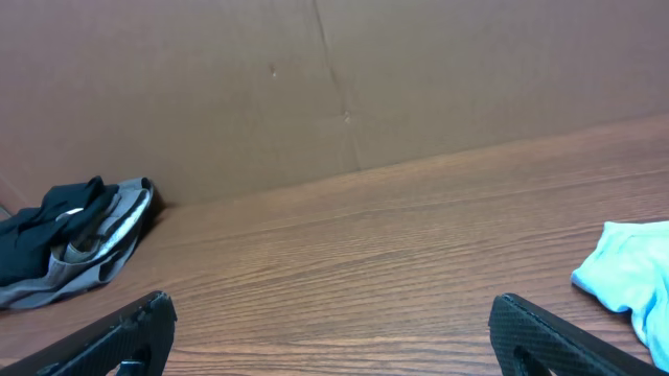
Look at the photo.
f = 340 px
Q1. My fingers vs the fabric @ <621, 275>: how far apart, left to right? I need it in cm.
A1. 23.2 cm right

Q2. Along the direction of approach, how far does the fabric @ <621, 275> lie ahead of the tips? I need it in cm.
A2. 14.6 cm

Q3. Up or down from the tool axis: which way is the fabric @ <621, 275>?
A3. down

